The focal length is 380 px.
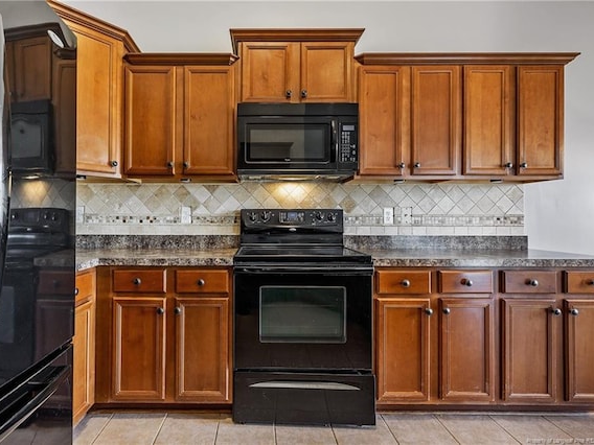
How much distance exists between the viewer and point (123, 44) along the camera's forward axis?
8.09ft

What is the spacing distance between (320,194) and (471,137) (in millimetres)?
1065

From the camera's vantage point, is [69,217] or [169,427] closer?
[69,217]

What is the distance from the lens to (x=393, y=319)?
213 centimetres

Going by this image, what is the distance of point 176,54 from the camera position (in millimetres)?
2431

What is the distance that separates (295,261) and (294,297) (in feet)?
0.65

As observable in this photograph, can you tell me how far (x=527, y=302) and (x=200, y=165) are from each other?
6.89 feet

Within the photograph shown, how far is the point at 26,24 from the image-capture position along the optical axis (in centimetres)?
113

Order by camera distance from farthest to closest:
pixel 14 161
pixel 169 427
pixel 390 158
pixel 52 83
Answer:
pixel 390 158
pixel 169 427
pixel 52 83
pixel 14 161

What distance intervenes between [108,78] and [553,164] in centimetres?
285

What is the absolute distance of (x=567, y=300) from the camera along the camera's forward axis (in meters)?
2.09

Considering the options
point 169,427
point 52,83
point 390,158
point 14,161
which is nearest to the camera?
point 14,161

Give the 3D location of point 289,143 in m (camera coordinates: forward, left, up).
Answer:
(2.37, 0.05, 0.49)

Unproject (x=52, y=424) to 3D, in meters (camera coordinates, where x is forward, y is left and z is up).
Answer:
(1.34, 0.85, -0.70)

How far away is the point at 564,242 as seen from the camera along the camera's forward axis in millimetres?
2790

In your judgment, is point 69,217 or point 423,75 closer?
point 69,217

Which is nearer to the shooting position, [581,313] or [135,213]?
[581,313]

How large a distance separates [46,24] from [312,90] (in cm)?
149

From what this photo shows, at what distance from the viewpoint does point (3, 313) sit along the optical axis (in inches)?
42.1

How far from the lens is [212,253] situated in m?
2.40

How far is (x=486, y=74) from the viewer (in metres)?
2.42

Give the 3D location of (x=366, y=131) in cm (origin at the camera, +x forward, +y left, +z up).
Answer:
(243, -45, 59)

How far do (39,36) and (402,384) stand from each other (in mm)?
2237
